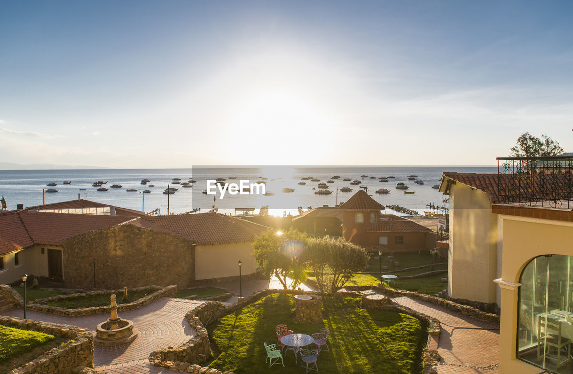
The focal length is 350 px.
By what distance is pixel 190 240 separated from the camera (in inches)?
1070

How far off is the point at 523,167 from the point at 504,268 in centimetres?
258

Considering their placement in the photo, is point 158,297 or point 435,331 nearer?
point 435,331

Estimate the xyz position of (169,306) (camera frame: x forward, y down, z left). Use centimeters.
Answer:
(1881, 640, 626)

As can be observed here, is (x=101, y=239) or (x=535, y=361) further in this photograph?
(x=101, y=239)

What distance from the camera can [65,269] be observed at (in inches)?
1006

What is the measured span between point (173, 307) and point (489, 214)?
18116 millimetres

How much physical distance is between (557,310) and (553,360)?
3.51ft

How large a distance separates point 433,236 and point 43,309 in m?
36.7

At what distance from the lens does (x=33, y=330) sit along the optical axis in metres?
12.7

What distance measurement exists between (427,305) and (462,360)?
24.7ft

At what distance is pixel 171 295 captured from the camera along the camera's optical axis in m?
21.2

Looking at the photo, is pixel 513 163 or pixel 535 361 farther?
pixel 513 163

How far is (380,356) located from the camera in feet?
45.0

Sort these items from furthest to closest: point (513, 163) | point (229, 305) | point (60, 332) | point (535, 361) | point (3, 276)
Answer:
point (3, 276) > point (229, 305) > point (60, 332) > point (513, 163) > point (535, 361)

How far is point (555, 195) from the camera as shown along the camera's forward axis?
8.88 metres

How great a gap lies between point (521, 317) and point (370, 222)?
112 ft

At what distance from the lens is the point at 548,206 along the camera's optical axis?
28.4 feet

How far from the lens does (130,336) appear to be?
1459 centimetres

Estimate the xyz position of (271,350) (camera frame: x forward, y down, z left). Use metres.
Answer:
(13.12, 6.09, 0.55)

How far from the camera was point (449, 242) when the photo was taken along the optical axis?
75.4ft

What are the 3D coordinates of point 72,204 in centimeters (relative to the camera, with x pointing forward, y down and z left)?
(4043, 200, 2469)

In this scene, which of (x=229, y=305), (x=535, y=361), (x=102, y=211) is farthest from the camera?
(x=102, y=211)
